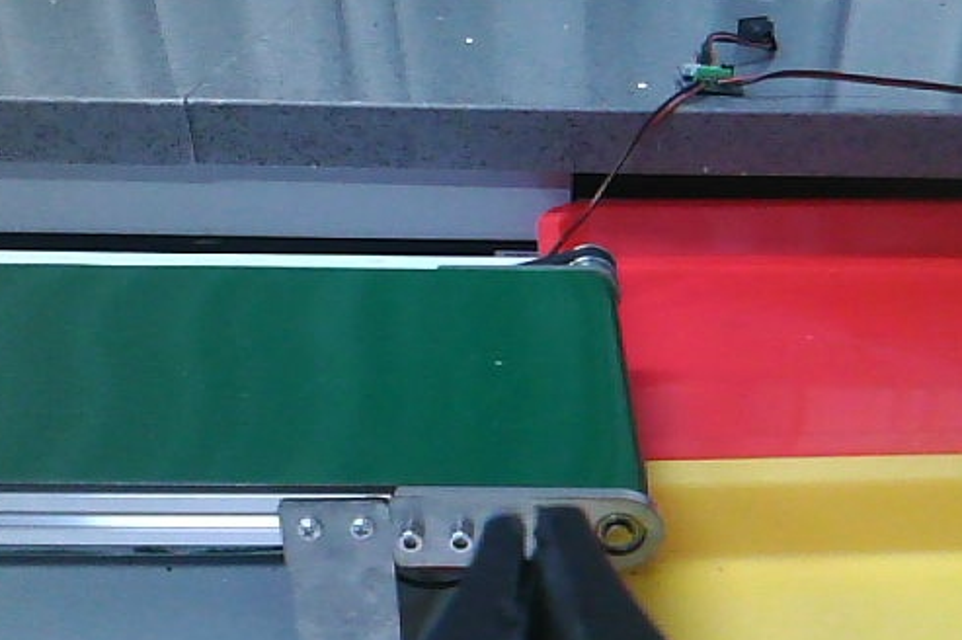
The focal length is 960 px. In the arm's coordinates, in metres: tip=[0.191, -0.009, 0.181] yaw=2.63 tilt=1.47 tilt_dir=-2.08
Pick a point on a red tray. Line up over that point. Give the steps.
Red tray: at (795, 326)
Spot straight below the gripper: below the picture
Error right in the picture ≈ 0.136 m
Error up in the picture ≈ 0.375 m
Picture right, in the arm's axes = (cos(yaw), sin(yaw)) = (cos(2.63), sin(2.63)) = (-0.872, 0.490)
Picture up, in the arm's axes = (-sin(yaw), cos(yaw)) = (-0.490, -0.872)
Move = error right × picture right + error up × picture up = 0.136 × (-0.872, 0.490) + 0.375 × (-0.490, -0.872) = (-0.302, -0.260) m
Goal = tip + move = (0.191, -0.009) + (-0.302, -0.260) = (-0.111, -0.269) m
Length of the move = √((-0.302)² + (-0.260)²) = 0.399 m
Lined up already (within 0.02 m)? 0.399 ≥ 0.02, so no
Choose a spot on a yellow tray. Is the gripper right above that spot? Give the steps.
Yellow tray: at (929, 625)
Spot straight below the gripper: below the picture
Error right in the picture ≈ 0.131 m
Error up in the picture ≈ 0.162 m
Picture right, in the arm's axes = (cos(yaw), sin(yaw)) = (cos(2.63), sin(2.63)) = (-0.872, 0.490)
Picture up, in the arm's axes = (-sin(yaw), cos(yaw)) = (-0.490, -0.872)
Move = error right × picture right + error up × picture up = 0.131 × (-0.872, 0.490) + 0.162 × (-0.490, -0.872) = (-0.194, -0.077) m
Goal = tip + move = (0.191, -0.009) + (-0.194, -0.077) = (-0.003, -0.086) m
Length of the move = √((-0.194)² + (-0.077)²) = 0.209 m
Lined up (within 0.02 m)? 0.209 ≥ 0.02, so no
